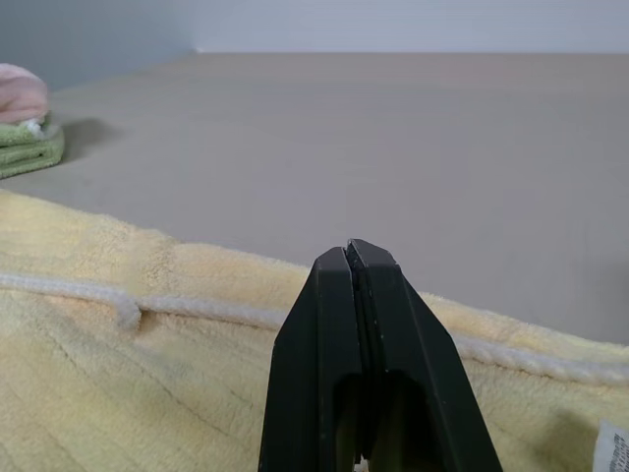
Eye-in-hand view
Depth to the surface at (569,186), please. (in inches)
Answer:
~9.5 inches
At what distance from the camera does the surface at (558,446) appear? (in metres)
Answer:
~0.117 metres
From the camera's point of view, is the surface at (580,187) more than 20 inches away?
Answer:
No
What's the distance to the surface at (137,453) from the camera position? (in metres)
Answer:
~0.133 metres
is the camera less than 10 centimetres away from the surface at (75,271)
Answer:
No
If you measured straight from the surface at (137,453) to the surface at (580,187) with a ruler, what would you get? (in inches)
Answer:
~10.7 inches
